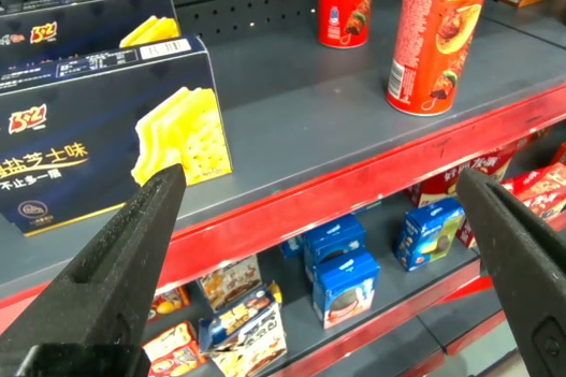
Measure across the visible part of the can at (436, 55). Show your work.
Real size ≈ 6.2 cm
Opposite edges: (395, 48), (465, 60)
Size in pixels = √((465 − 395)² + (60 − 48)²) = 71 px
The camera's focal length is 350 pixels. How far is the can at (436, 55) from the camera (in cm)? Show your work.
Distance from the camera = focal length × real size ÷ size in pixels = 350 × 6.2 ÷ 71 = 30.6 cm
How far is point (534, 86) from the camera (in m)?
0.377
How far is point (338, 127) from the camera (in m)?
0.332
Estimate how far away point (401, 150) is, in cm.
31.9
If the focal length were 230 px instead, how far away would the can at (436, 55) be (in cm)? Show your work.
Distance from the camera = focal length × real size ÷ size in pixels = 230 × 6.2 ÷ 71 = 20.1 cm
